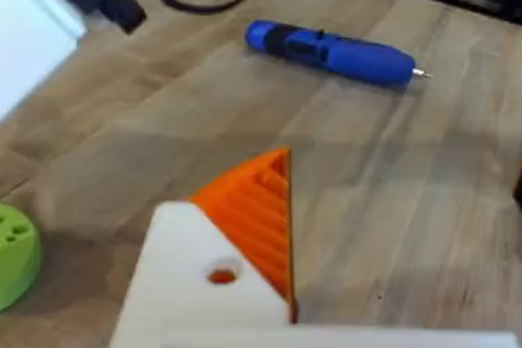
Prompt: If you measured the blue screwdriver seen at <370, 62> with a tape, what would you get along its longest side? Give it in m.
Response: 0.234

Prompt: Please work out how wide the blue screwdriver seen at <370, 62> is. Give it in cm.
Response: 4.3

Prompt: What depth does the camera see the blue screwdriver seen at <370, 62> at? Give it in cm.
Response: 59.0

